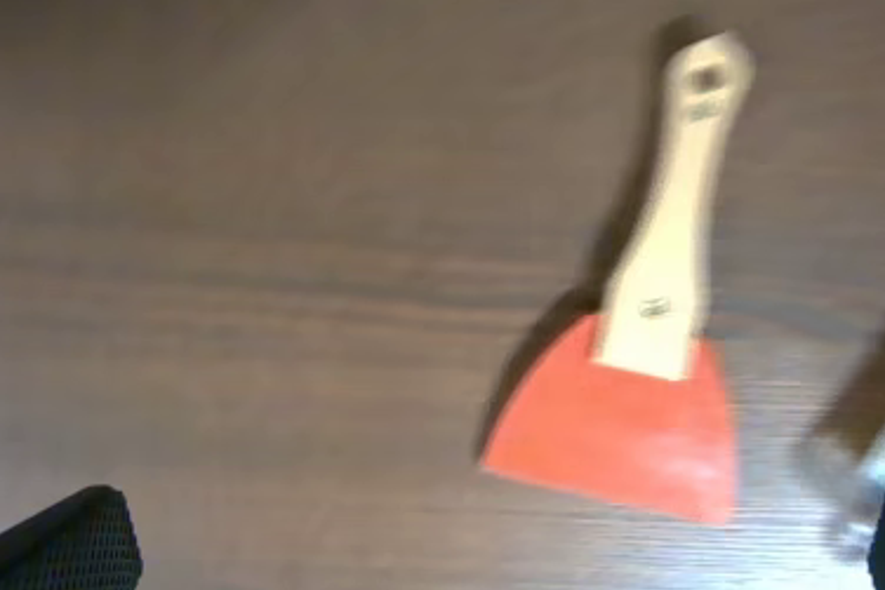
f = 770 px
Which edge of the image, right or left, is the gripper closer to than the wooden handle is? left
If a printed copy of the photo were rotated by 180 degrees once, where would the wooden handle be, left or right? left
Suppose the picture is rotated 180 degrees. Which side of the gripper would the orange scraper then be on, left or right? left
